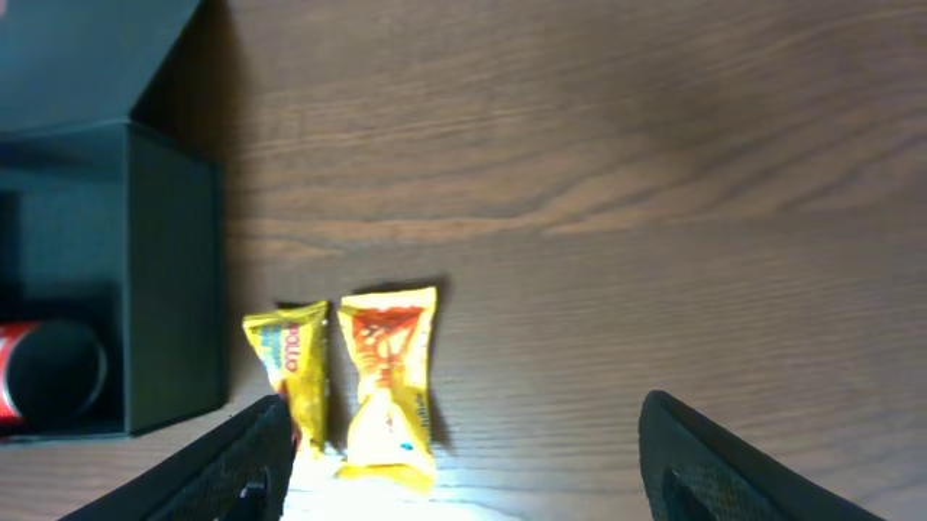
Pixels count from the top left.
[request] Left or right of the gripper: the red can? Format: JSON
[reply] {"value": "left"}
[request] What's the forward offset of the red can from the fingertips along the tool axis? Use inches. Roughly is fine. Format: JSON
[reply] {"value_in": 7}
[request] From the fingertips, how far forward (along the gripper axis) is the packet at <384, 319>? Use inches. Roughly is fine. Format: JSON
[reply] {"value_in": 7}
